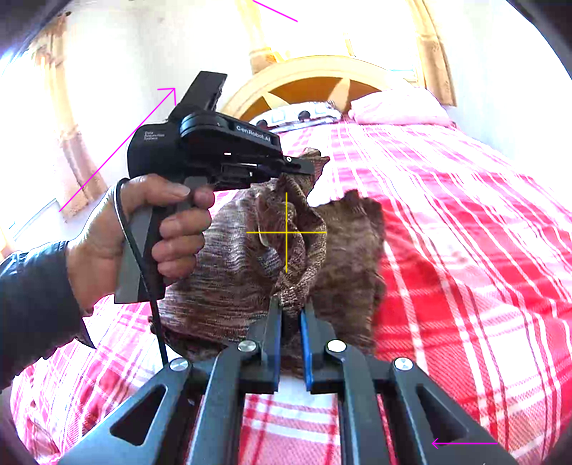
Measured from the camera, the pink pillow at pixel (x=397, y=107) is 931 millimetres away.
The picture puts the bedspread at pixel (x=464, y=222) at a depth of 239 millimetres.
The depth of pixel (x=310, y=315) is 106 millimetres.
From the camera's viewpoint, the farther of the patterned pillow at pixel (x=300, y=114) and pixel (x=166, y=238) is the patterned pillow at pixel (x=300, y=114).
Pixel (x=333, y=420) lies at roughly 103 millimetres from the camera.
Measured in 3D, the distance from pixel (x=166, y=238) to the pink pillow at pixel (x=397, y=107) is 1299 millimetres.
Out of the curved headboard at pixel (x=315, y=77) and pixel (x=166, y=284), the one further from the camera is the curved headboard at pixel (x=315, y=77).
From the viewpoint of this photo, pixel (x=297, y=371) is 136 millimetres away.
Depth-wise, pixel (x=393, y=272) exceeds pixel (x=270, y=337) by 116 millimetres.
